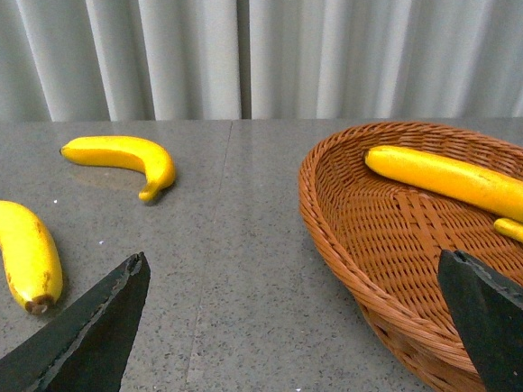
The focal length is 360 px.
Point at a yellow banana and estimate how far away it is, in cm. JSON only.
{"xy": [504, 196], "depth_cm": 33.0}
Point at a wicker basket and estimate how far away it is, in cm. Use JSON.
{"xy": [380, 230], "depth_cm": 33.9}
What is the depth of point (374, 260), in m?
0.30
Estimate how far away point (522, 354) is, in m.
0.07
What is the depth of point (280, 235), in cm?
35.1
